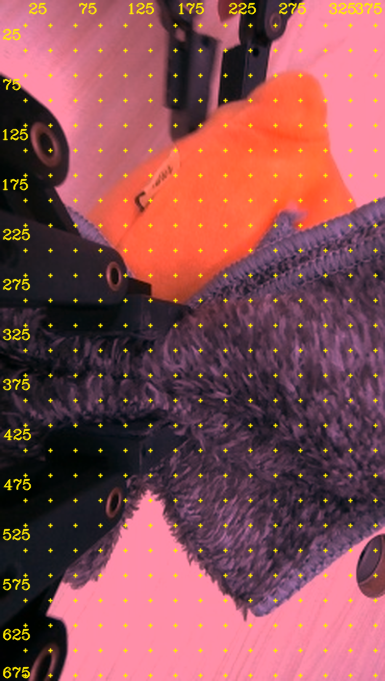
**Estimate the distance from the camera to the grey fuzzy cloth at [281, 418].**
8cm.

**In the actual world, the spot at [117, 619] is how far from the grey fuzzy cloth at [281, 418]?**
20cm.

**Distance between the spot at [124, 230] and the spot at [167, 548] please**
19cm.

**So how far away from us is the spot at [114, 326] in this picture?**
7cm.

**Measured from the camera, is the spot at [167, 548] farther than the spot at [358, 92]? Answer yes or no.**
No.

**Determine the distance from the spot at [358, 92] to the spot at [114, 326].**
30cm.

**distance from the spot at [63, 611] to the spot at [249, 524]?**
16cm.

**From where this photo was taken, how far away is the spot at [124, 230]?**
10cm.

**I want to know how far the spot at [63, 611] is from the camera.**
19cm.

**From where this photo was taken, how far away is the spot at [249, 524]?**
9cm.

